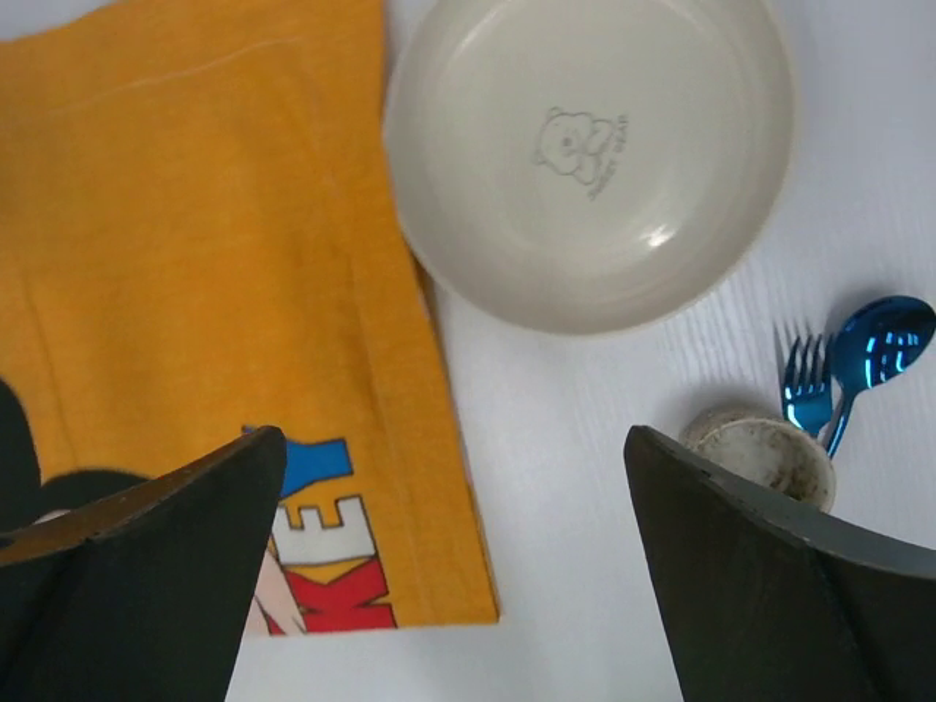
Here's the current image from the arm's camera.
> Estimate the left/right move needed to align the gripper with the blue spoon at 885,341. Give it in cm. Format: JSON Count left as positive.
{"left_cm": -21.2}
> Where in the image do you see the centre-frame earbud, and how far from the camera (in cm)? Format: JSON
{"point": null, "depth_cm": null}
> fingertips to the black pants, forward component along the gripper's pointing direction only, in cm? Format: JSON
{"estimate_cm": null}
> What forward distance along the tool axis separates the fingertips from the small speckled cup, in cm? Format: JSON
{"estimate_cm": 7.9}
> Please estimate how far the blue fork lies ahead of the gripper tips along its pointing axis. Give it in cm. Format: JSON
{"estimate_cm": 10.2}
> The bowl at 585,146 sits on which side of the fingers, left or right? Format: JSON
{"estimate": "right"}
